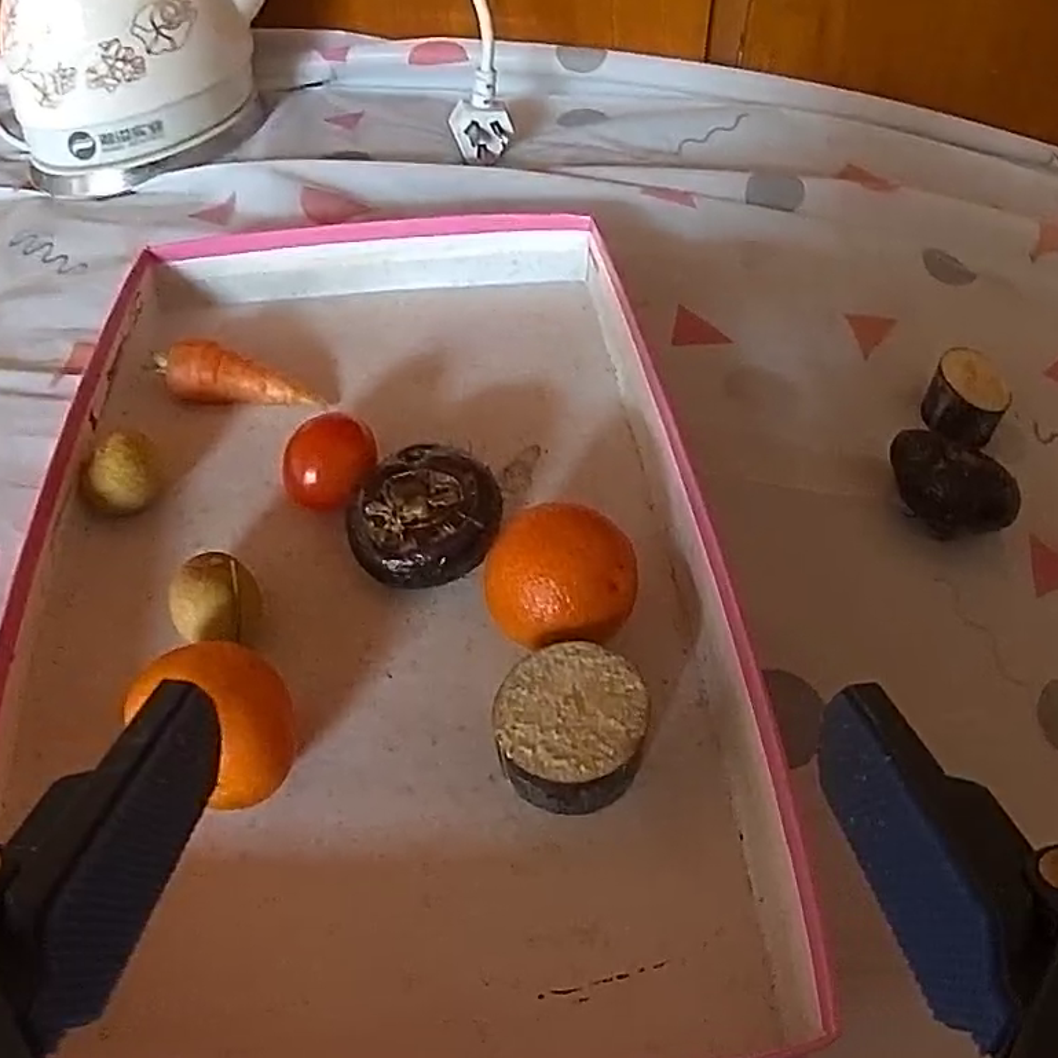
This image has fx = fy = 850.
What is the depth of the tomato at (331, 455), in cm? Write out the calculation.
Physical size: about 3.0 cm
Edge pixels: (289, 498), (362, 425)
Size in pixels = sqrt((362 - 289)^2 + (498 - 425)^2) = 103 px
Distance = focal length * physical size / size in pixels = 850 * 3.0 / 103 = 24.8 cm
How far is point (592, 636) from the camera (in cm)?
20.4
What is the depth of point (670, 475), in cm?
24.1
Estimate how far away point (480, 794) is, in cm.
19.3
